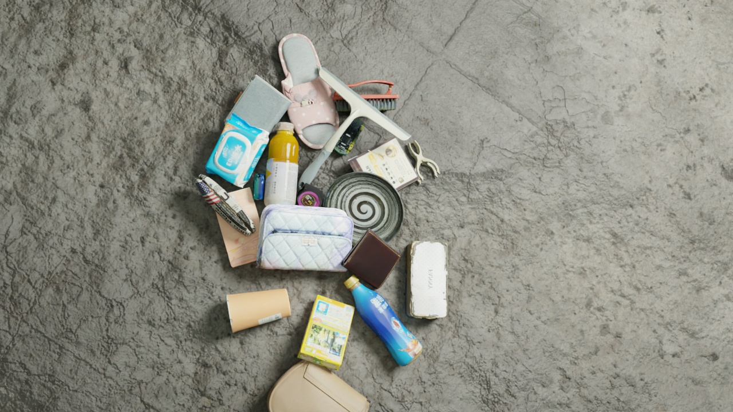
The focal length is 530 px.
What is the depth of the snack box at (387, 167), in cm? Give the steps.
Edge pixels: (352, 170), (401, 145)
Real size ≈ 12.2 cm
Size in pixels = √((401 − 352)² + (170 − 145)²) = 55 px
Distance from the camera = focal length × real size ÷ size in pixels = 530 × 12.2 ÷ 55 = 117.6 cm
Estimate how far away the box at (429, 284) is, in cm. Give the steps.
Edge pixels: (427, 241), (427, 318)
Real size ≈ 17.1 cm
Size in pixels = 318 − 241 = 77 px
Distance from the camera = focal length × real size ÷ size in pixels = 530 × 17.1 ÷ 77 = 117.7 cm
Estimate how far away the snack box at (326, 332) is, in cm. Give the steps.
Edge pixels: (336, 300), (317, 364)
Real size ≈ 13.8 cm
Size in pixels = √((336 − 317)² + (364 − 300)²) = 67 px
Distance from the camera = focal length × real size ÷ size in pixels = 530 × 13.8 ÷ 67 = 109.2 cm
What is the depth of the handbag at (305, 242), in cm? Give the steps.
Edge pixels: (258, 238), (352, 238)
Real size ≈ 19.5 cm
Size in pixels = 352 − 258 = 94 px
Distance from the camera = focal length × real size ÷ size in pixels = 530 × 19.5 ÷ 94 = 109.9 cm
